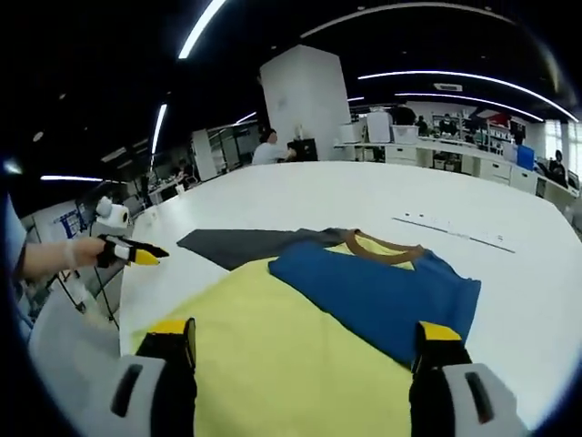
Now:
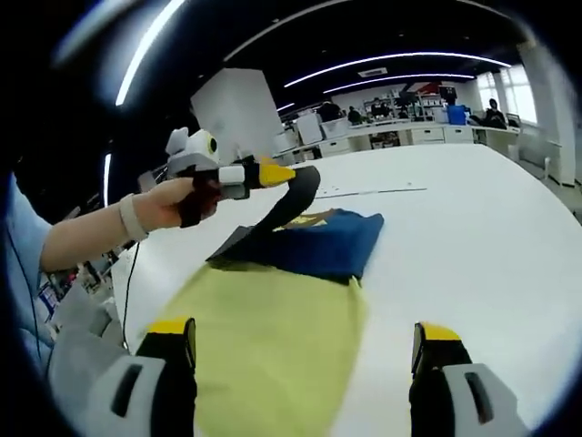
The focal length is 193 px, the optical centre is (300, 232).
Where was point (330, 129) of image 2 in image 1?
[400, 134]
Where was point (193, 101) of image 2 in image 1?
[262, 71]
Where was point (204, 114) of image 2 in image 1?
[271, 86]
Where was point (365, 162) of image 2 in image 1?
[445, 187]
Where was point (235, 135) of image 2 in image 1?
[299, 114]
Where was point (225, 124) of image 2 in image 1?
[291, 101]
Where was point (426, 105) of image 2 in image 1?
[493, 135]
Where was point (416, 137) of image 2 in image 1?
[483, 168]
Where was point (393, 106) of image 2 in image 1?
[460, 127]
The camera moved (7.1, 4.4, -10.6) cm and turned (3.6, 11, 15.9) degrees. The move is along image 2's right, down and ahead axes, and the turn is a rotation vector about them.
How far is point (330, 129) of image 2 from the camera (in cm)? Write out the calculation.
In image 1: (400, 134)
Lens distortion: too large to triangulate
Depth ≈ 208.5 cm
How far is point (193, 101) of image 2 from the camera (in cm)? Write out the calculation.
In image 1: (262, 71)
Lens distortion: too large to triangulate
Depth ≈ 254.6 cm
